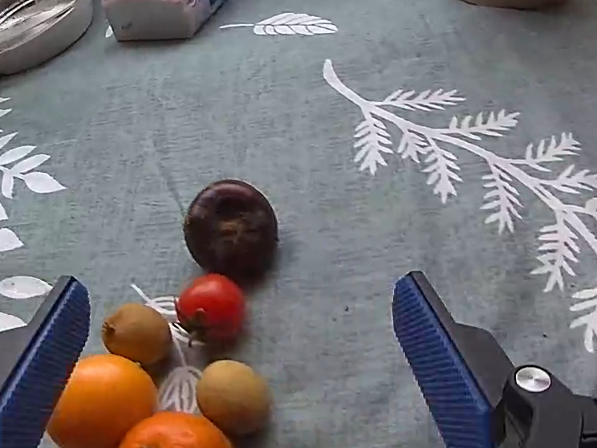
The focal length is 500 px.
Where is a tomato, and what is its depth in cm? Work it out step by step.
Location: (212, 303)
Edge pixels: (178, 297), (244, 314)
Size in pixels = √((244 - 178)² + (314 - 297)²) = 68 px
Physical size ≈ 2.7 cm
Depth = focal length · physical size / size in pixels = 500 · 2.7 / 68 = 19.9 cm
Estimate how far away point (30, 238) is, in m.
0.270
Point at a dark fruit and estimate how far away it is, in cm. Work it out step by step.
Location: (229, 227)
Edge pixels: (187, 213), (277, 243)
Size in pixels = √((277 - 187)² + (243 - 213)²) = 95 px
Physical size ≈ 4.1 cm
Depth = focal length · physical size / size in pixels = 500 · 4.1 / 95 = 21.6 cm
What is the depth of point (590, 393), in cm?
12.7
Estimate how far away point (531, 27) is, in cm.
30.8
